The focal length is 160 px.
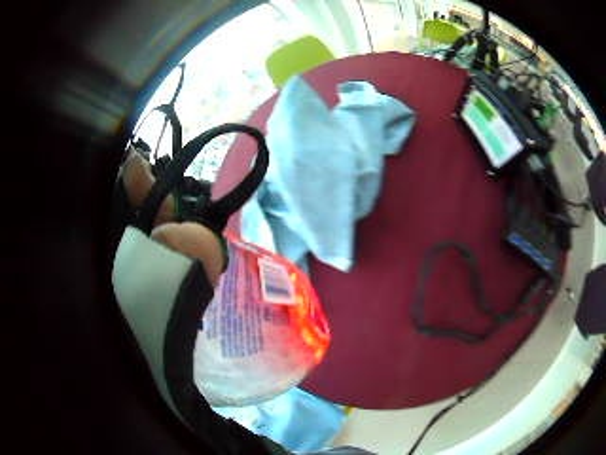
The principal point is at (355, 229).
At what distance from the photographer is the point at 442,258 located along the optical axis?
0.577 ft

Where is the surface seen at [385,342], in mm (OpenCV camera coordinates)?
(43, 161, 181)

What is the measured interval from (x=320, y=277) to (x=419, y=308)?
14.3 cm

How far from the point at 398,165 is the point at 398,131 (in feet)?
0.20

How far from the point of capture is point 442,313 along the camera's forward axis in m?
0.17

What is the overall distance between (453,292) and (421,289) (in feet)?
0.15

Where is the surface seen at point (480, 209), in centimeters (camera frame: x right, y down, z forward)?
(17.3, -2.7, 16.8)

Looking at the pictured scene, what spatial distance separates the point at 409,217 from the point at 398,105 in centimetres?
18.2

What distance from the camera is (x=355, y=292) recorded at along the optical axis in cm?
19.9

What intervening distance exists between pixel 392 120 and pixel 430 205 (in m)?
0.14

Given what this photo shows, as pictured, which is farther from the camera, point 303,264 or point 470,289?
point 303,264

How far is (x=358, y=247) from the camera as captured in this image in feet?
0.67

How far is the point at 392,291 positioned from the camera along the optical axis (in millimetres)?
187

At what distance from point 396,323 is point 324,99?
1.478 ft

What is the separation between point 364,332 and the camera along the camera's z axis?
0.622 feet

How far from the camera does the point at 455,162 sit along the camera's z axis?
0.18 metres

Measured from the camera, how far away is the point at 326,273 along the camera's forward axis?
0.21 meters

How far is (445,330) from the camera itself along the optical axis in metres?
0.16

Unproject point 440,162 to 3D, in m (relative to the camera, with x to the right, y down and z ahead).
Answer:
(0.123, -0.097, 0.189)
